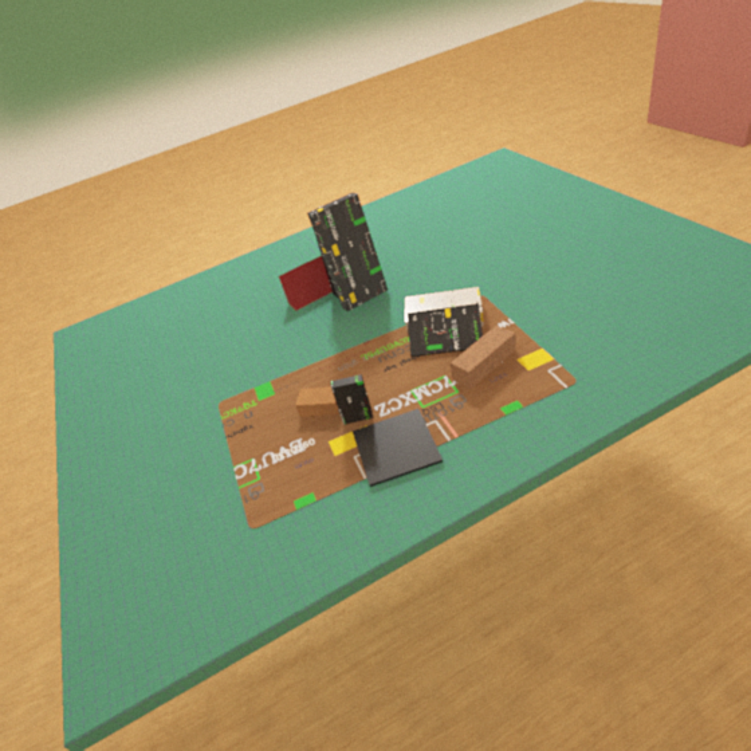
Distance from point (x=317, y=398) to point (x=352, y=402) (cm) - 7.0 cm
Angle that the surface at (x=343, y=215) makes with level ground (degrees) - 79 degrees
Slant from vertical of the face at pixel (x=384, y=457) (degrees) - 90 degrees
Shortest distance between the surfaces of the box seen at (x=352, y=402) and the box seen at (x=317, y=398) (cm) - 1.0 cm
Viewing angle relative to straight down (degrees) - 49 degrees
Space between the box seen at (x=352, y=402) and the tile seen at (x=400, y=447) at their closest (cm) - 1.5 cm
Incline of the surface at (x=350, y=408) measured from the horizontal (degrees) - 90 degrees
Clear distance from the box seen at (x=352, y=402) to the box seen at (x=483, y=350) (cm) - 13.1 cm
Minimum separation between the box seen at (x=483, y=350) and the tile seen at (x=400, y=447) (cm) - 7.8 cm
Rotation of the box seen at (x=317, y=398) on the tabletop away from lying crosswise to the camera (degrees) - 7 degrees
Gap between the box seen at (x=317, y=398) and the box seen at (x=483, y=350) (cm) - 17.0 cm
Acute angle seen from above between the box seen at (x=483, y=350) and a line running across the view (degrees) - 42 degrees
